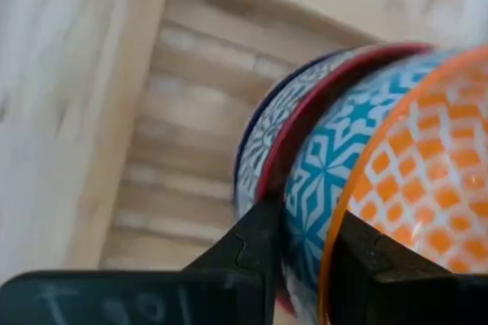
### To be centred horizontally in the shot, must the orange bowl at <450, 169> move to the right or to the left?
left

### For the gripper to distance itself from the dark blue bowl at <247, 155>, does it need to move left or right?
right

### Which way must the orange bowl at <450, 169> move to reach the red-rimmed bowl at <286, 128>, left or right?
left

### Along the gripper's pointing axis, does a displacement of 50mm leave the fingertips short of the plane level with the orange bowl at <450, 169>?
no

